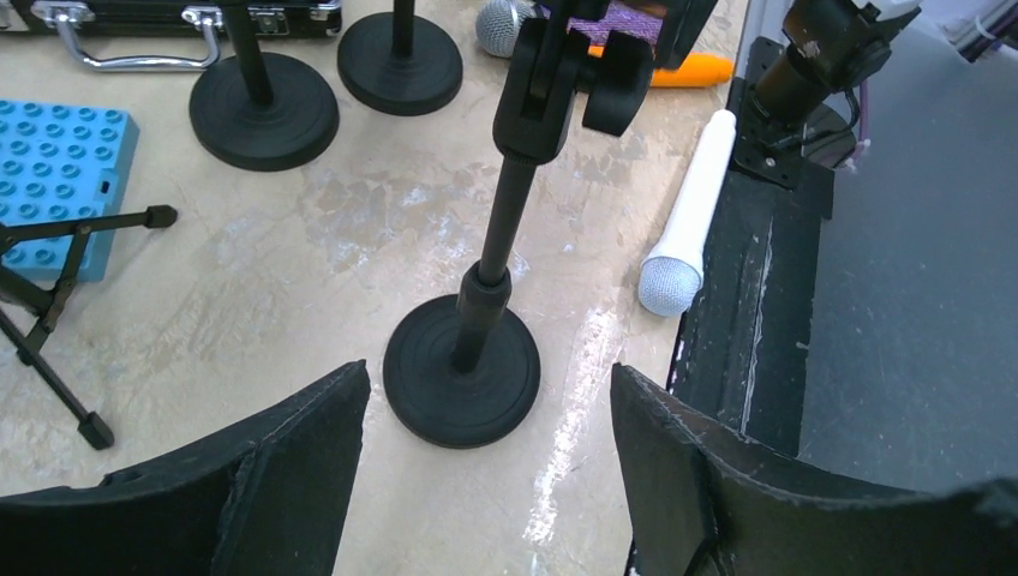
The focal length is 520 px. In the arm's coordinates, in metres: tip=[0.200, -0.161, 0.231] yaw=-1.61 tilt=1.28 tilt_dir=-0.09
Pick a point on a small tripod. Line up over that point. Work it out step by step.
Small tripod: pixel (43, 303)
Where the gripper would land: (442, 465)
Error right in the picture ≈ -0.244 m
Error up in the picture ≈ 0.080 m
Picture right, in the arm's axes = (cos(yaw), sin(yaw)) = (cos(-1.61), sin(-1.61)) = (-0.039, -0.999)
Picture up, in the arm's axes = (-sin(yaw), cos(yaw)) = (0.999, -0.039)
Move = error right × picture right + error up × picture up = -0.244 × (-0.039, -0.999) + 0.080 × (0.999, -0.039) = (0.089, 0.241) m
Target = tip + move = (0.200, -0.161) + (0.089, 0.241) = (0.289, 0.080) m
Distance to move = √(0.089² + 0.241²) = 0.257 m
Lined up to begin with (within 0.02 m)? 0.257 ≥ 0.02, so no
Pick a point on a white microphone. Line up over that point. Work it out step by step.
White microphone: pixel (672, 263)
Where the gripper would land: (442, 465)
Error right in the picture ≈ 0.162 m
Error up in the picture ≈ 0.146 m
Picture right, in the arm's axes = (cos(yaw), sin(yaw)) = (cos(-1.61), sin(-1.61)) = (-0.039, -0.999)
Picture up, in the arm's axes = (-sin(yaw), cos(yaw)) = (0.999, -0.039)
Move = error right × picture right + error up × picture up = 0.162 × (-0.039, -0.999) + 0.146 × (0.999, -0.039) = (0.140, -0.168) m
Target = tip + move = (0.200, -0.161) + (0.140, -0.168) = (0.340, -0.329) m
Distance to move = √(0.140² + (-0.168)²) = 0.219 m
Lined up to begin with (within 0.02 m)? 0.219 ≥ 0.02, so no
